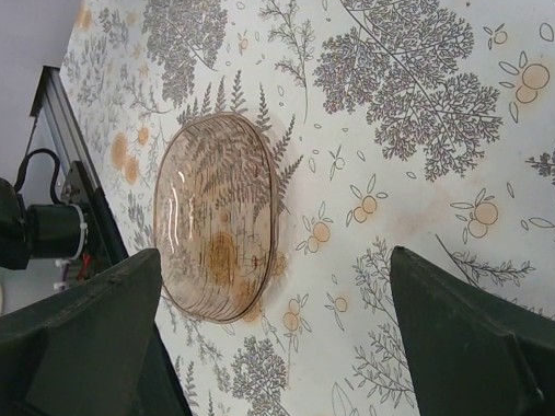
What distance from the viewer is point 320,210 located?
10.06 inches

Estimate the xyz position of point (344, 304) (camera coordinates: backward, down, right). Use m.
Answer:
(-0.240, 0.054, 0.037)

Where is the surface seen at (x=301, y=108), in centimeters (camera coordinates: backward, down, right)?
(-27.0, -6.2, 1.5)

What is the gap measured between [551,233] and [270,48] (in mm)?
207

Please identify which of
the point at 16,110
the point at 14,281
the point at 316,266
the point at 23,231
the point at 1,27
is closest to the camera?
the point at 316,266

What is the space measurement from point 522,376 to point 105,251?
0.457 meters

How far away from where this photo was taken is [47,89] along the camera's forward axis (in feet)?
2.197

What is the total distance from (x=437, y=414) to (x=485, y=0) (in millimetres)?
176

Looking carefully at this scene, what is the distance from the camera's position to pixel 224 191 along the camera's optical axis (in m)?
0.323

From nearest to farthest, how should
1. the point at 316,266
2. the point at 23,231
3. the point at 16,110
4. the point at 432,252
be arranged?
the point at 432,252, the point at 316,266, the point at 23,231, the point at 16,110

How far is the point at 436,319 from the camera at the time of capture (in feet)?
0.345

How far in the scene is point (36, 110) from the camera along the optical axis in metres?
0.702

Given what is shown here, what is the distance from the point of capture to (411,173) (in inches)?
8.42

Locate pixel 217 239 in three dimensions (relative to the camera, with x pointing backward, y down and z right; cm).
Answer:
(-32.7, 2.4, -4.6)

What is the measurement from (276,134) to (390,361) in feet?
0.510

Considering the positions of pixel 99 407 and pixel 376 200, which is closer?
pixel 99 407

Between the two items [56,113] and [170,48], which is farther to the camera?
[56,113]

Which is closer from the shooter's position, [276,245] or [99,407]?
[99,407]

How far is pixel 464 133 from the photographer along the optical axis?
196 millimetres

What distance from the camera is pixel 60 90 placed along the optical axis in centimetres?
62.5

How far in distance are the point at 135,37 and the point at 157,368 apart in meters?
0.332

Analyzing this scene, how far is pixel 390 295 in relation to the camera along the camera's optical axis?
220 mm

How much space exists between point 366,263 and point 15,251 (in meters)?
0.376
